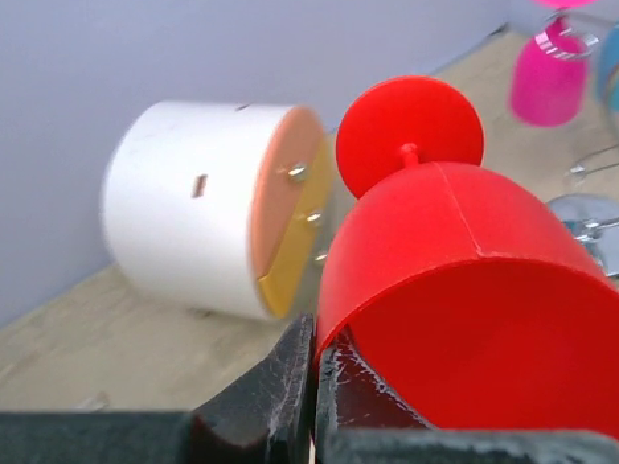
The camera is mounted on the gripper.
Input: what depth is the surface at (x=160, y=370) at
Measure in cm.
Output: 65.5 cm
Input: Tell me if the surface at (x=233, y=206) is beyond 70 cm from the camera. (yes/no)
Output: no
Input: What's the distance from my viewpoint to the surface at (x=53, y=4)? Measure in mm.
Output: 553 mm
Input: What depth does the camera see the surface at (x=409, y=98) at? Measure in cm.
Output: 24.3 cm
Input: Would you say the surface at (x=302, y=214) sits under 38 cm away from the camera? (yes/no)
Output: no
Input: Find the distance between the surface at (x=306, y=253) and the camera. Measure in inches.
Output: 23.3 in
